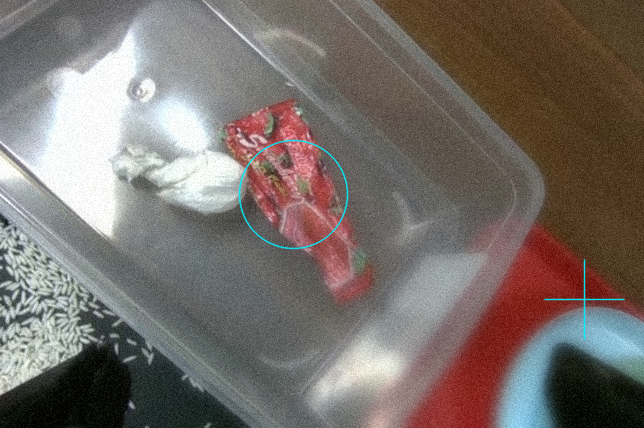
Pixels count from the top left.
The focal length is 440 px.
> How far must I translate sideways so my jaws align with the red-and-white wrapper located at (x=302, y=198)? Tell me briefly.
0.023 metres left.
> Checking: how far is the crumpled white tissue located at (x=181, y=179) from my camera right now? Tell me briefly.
Close to 0.247 metres.
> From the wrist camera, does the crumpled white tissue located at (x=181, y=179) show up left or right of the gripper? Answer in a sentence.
For the crumpled white tissue located at (x=181, y=179), it's left.
